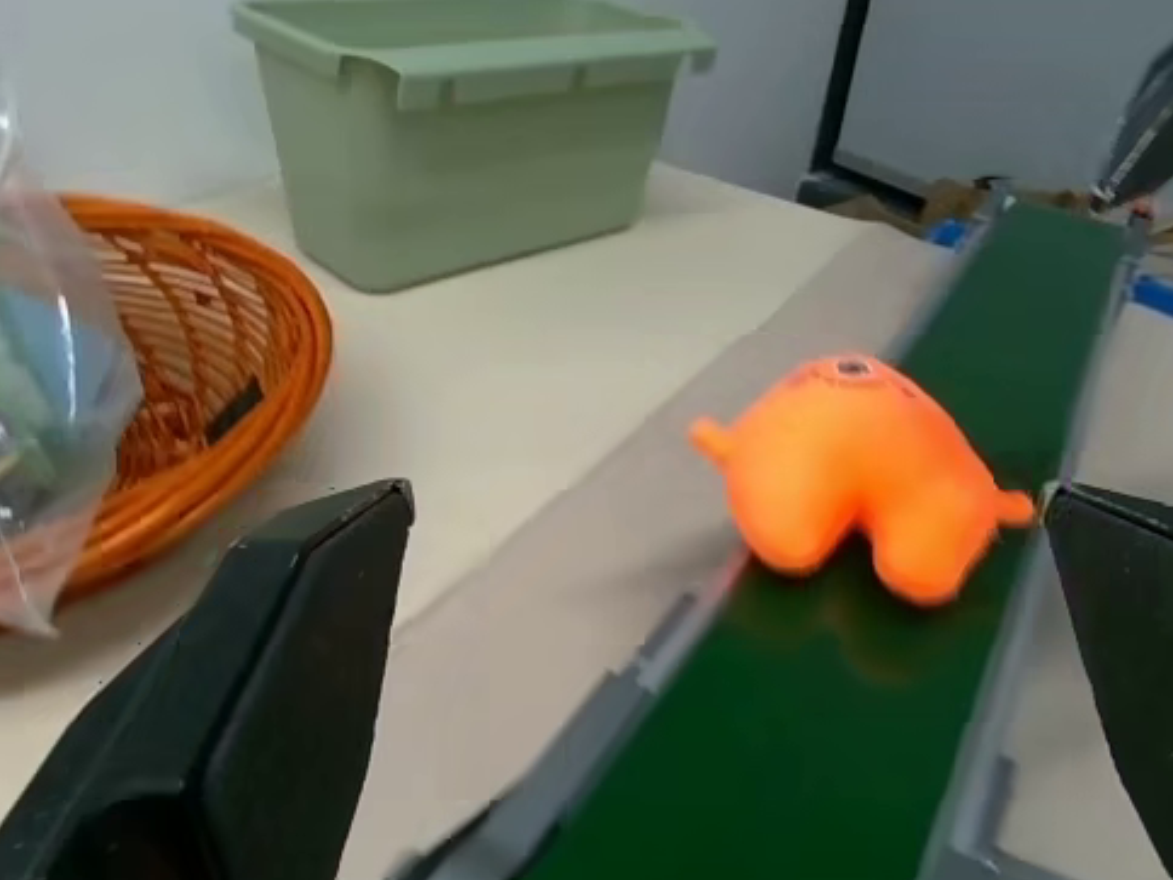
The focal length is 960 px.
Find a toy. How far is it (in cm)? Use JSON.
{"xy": [851, 478], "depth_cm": 30.1}
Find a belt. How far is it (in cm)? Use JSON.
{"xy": [815, 791], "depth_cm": 24.0}
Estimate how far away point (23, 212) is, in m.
0.316
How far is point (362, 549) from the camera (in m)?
0.087
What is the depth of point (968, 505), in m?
0.301
